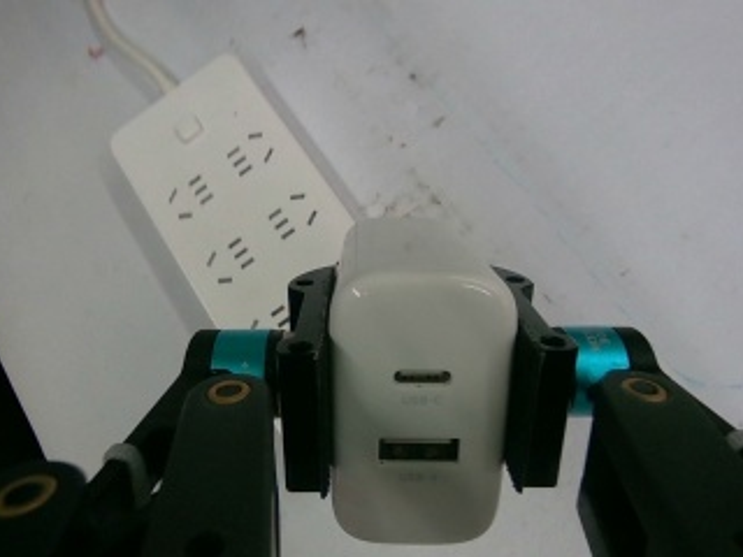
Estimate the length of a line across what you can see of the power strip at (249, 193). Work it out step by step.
True span ≈ 8.6 cm
Endpoints: (169, 252), (305, 154)
Apparent span = √((305 − 169)² + (252 − 154)²) = 168 px
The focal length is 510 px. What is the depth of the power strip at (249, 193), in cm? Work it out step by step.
Distance from the camera = focal length × true span / apparent span = 510 × 8.6 / 168 = 26.1 cm
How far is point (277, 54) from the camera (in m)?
0.301
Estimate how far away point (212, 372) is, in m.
0.082
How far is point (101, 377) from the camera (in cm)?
28.4
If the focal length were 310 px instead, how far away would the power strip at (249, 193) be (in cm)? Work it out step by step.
Distance from the camera = focal length × true span / apparent span = 310 × 8.6 / 168 = 15.9 cm
